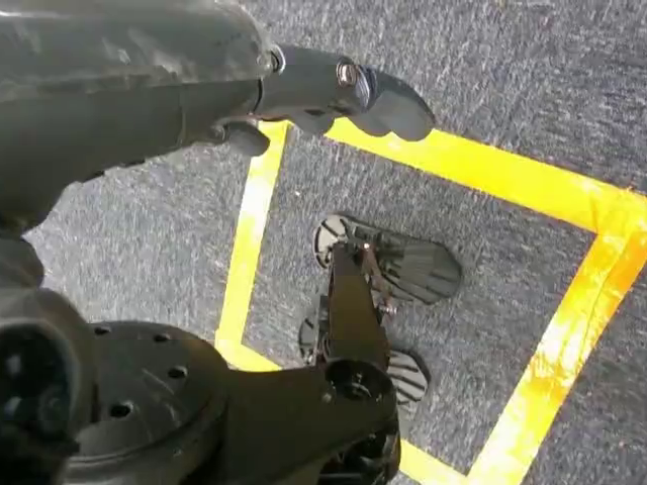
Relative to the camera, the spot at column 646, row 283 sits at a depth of 0.475 m.
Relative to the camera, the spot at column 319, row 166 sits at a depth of 0.642 m.
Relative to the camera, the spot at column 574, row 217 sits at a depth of 0.495 m.
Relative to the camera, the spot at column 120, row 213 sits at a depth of 0.894 m.
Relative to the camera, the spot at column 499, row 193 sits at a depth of 0.528 m.
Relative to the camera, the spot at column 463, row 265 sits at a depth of 0.569 m.
